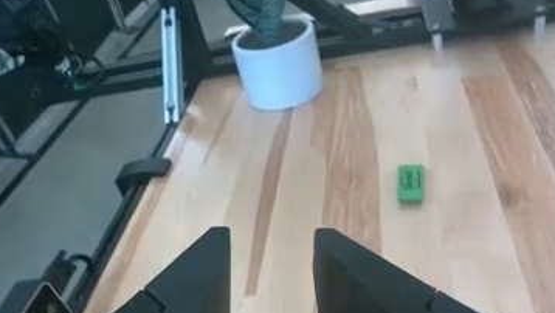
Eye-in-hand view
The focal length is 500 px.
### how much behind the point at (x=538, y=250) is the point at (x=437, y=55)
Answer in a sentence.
The point at (x=437, y=55) is 25.1 cm farther back.

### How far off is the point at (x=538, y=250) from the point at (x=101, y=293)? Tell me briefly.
About 32.5 cm apart.

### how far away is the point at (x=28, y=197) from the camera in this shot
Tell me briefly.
Around 216.2 cm.

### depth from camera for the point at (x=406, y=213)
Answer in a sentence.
It's roughly 40.5 cm from the lens.

